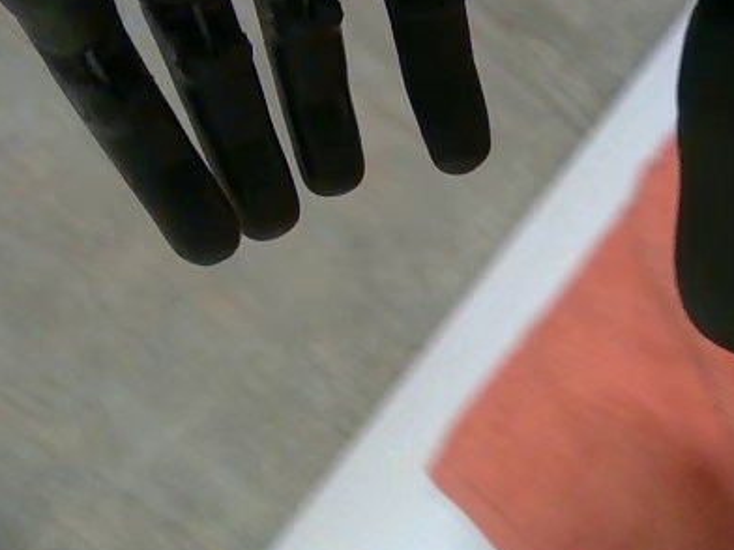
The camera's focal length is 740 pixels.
1. So how far away from us is point 10,206 in this picture?
55.6 cm
2. What's the depth to point 345,309?
62.5 cm
3. How far back from the lens is point 34,315?
57.3 cm
4. Please tell me the depth of point 143,339 as seen from the camera.
59.4 cm
5. What's the 3D distance point 34,315 to point 17,526?
17.3 cm
6. What depth does the camera see point 645,10 at?
63.6 cm
7. I want to know how far point 17,526 is from the camera.
59.2 cm
